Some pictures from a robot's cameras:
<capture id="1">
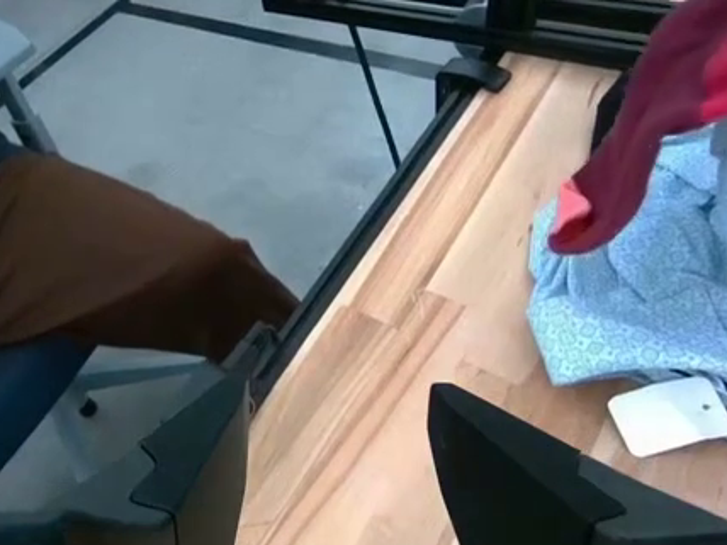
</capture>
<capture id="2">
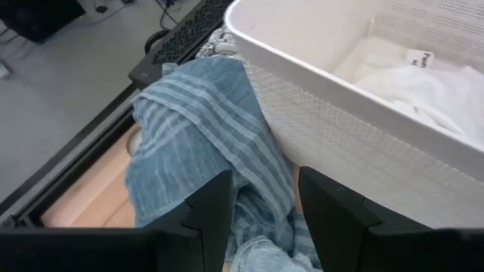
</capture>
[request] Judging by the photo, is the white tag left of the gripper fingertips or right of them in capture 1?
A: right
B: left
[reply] A
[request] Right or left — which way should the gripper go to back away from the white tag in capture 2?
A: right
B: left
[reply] B
